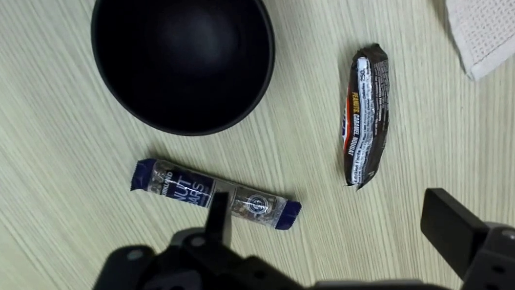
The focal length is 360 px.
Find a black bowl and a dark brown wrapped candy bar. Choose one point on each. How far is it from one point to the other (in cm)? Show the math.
Black bowl: pixel (184, 60), depth ≈ 28.5 cm
Dark brown wrapped candy bar: pixel (368, 119), depth ≈ 29.5 cm
Offset across the image ≈ 15.7 cm
Depth offset = 29.5 - 28.5 = 1.0 cm
Distance = √(offset across the image² + depth offset²) = √(15.7² + 1.0²) = 15.7 cm
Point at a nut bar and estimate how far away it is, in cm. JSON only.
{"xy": [259, 207], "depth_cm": 34.4}
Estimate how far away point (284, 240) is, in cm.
39.2
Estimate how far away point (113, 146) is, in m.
0.34
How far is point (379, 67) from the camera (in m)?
0.28
